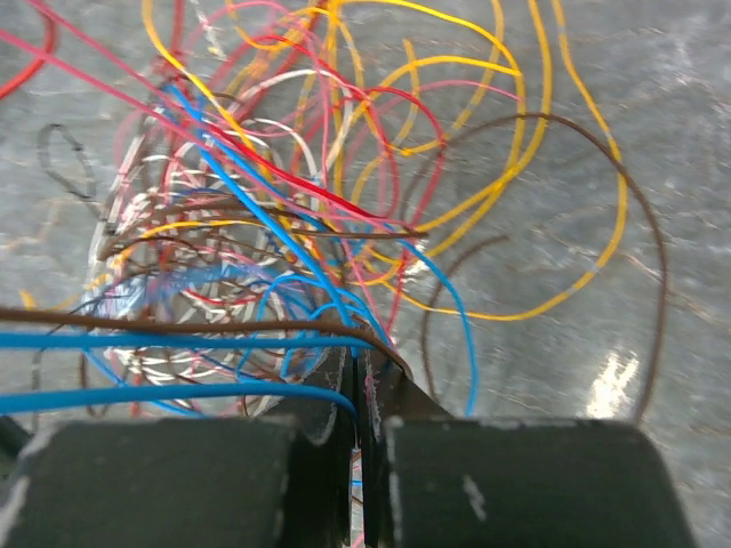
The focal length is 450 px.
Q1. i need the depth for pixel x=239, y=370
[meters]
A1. around 0.245 m

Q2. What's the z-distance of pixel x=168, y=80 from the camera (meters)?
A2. around 0.284 m

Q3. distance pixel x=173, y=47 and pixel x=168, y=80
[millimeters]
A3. around 23 mm

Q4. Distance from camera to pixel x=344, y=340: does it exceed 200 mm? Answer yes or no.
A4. no

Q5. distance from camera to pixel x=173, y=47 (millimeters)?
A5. around 286 mm

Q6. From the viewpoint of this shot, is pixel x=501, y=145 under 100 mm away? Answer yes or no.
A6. no

